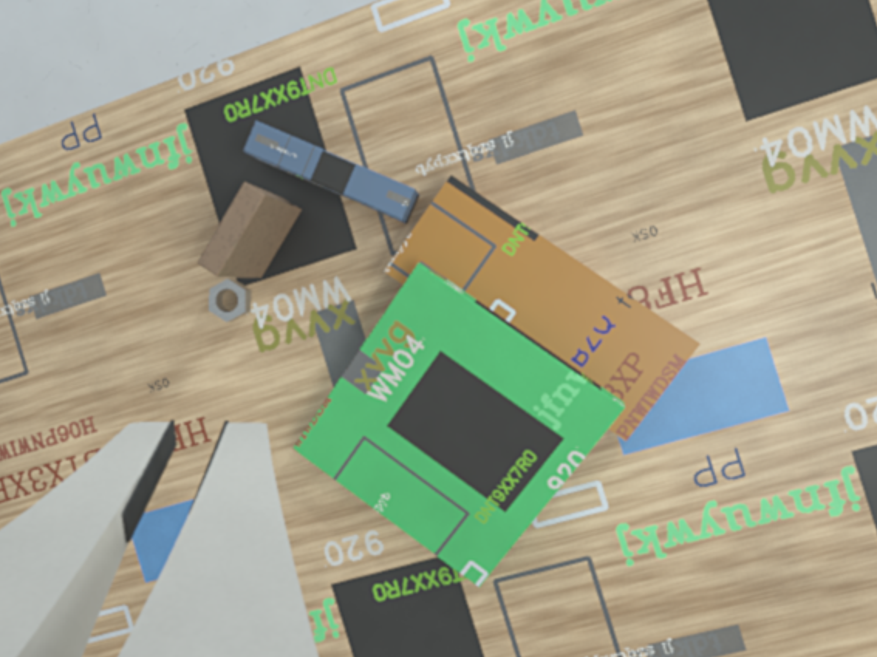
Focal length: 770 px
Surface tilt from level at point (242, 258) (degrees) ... 90 deg
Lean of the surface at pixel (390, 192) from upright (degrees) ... 90 deg
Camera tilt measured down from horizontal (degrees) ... 85 deg
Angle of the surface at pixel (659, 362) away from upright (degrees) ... 90 deg
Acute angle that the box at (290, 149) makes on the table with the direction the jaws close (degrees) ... 24 deg
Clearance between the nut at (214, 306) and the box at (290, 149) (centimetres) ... 6 cm
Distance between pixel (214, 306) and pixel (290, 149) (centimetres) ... 9 cm
